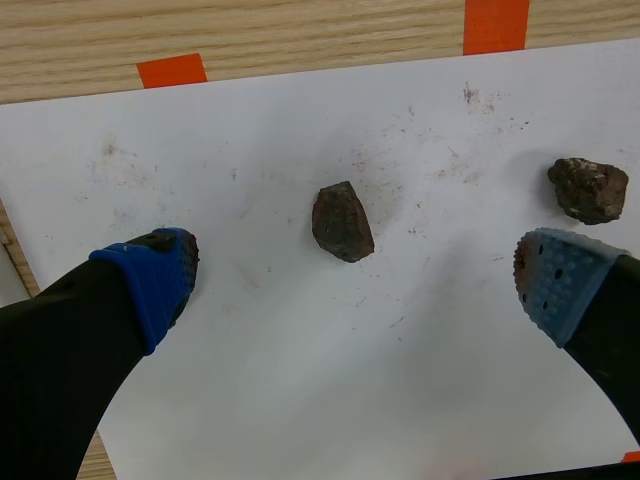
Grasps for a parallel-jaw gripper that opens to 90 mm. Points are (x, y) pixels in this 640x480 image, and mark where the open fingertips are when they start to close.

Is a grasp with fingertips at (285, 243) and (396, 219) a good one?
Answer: Yes

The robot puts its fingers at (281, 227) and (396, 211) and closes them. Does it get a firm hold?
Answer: Yes

